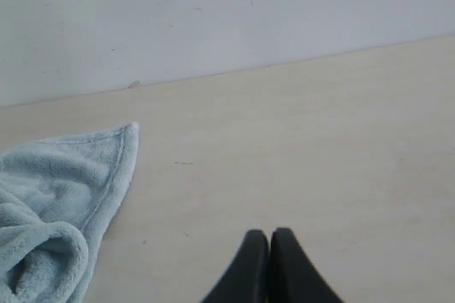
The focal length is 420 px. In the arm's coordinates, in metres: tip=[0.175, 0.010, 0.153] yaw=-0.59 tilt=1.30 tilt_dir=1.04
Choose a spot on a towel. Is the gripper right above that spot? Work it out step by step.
Towel: at (52, 200)
Spot straight below the gripper: below the image
Offset right in the image ≈ -0.267 m
Offset up in the image ≈ 0.253 m
Image right, in the arm's axes = (cos(yaw), sin(yaw)) = (cos(-0.59), sin(-0.59)) = (0.831, -0.556)
Image up, in the arm's axes = (-sin(yaw), cos(yaw)) = (0.556, 0.831)
Move = offset right × image right + offset up × image up = -0.267 × (0.831, -0.556) + 0.253 × (0.556, 0.831) = (-0.081, 0.359) m
New position = tip + move = (0.175, 0.010) + (-0.081, 0.359) = (0.094, 0.369) m
Length of the move = √((-0.081)² + 0.359²) = 0.368 m
Lined up (within 0.02 m)? 0.368 ≥ 0.02, so no
